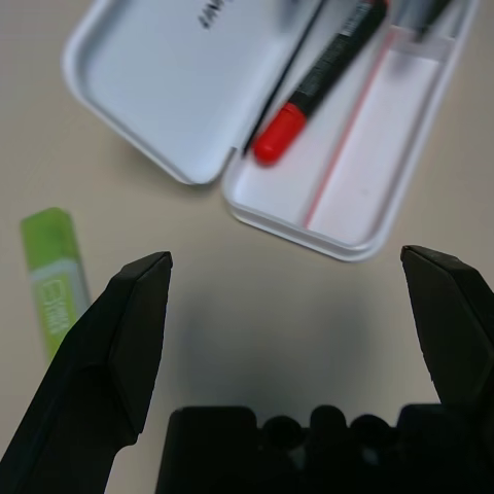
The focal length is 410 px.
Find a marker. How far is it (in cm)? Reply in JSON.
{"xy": [367, 15], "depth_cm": 23.2}
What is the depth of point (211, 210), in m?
0.215
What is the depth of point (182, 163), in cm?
20.1
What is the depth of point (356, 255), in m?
0.199
